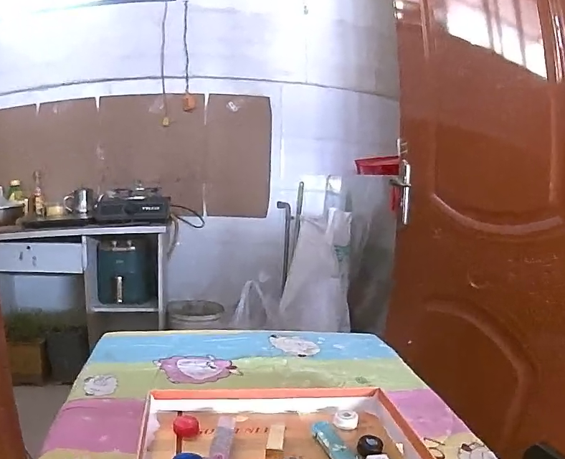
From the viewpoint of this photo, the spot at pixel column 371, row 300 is 1.85 m away.
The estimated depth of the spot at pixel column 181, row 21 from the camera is 2.20 m.
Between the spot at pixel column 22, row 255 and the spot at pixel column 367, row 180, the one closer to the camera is the spot at pixel column 22, row 255.
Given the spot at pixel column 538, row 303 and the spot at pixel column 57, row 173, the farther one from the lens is the spot at pixel column 57, row 173.
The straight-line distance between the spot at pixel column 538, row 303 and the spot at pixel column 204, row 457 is 0.65 m.
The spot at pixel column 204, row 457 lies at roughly 0.40 m from the camera.
